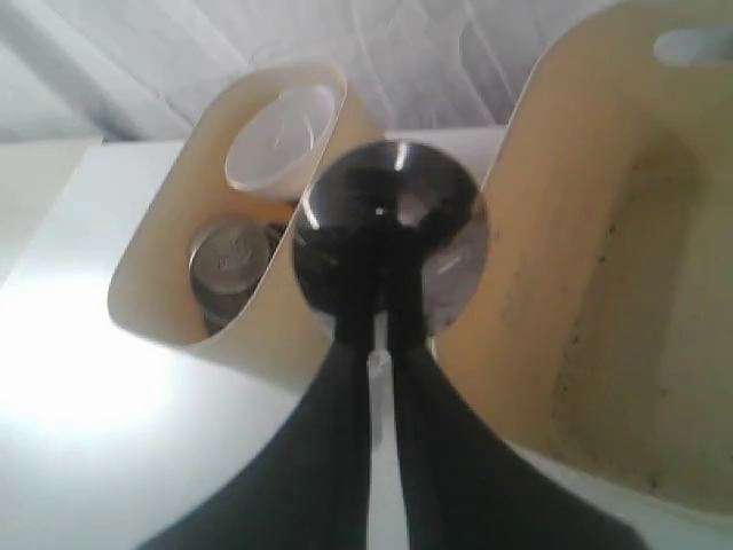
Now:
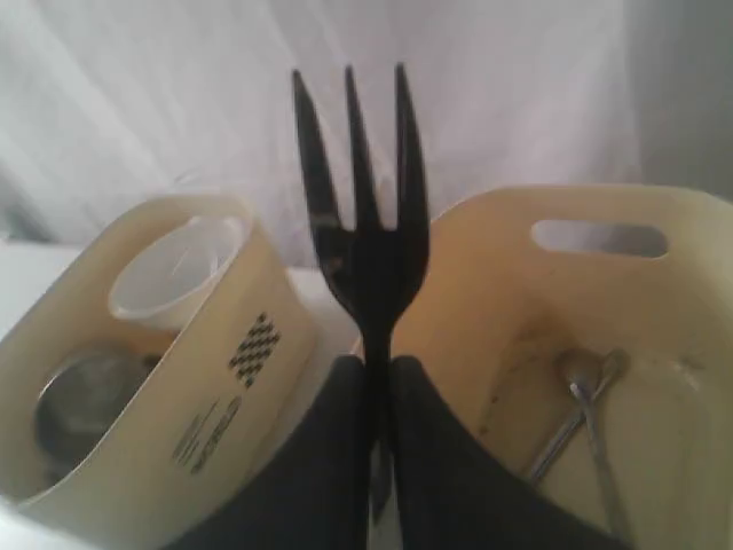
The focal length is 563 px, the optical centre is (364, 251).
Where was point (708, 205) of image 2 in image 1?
out of view
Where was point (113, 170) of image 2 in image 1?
[190, 56]
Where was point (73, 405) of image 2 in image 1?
[213, 272]
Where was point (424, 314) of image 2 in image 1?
[540, 149]
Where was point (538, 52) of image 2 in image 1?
out of view
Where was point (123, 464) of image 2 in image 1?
[275, 312]
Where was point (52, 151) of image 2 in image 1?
[128, 46]
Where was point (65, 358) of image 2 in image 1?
[196, 233]
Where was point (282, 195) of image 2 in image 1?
[362, 57]
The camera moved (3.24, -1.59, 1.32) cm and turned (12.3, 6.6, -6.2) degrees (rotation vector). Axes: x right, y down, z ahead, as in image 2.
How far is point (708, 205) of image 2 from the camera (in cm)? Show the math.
In image 1: out of view, so can't triangulate
Estimated depth ≈ 28.4 cm
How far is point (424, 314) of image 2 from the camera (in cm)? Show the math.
In image 1: (540, 149)
Lens distortion: small
With the camera's turn undone = (540, 149) rotated by (-12.3, -6.6, 6.2) degrees = (472, 287)
Disparity in x = 472 − 424 = 48 px
Pixels from centre = 472 − 364 = 108 px
Depth = (focal length × move right − pixels from centre × move ahead) / disparity = (563 × 3.24 − 108 × 1.32) / 48 = (1824.12 − 142.56) / 48 = 1681.56 / 48 = 35.0 cm
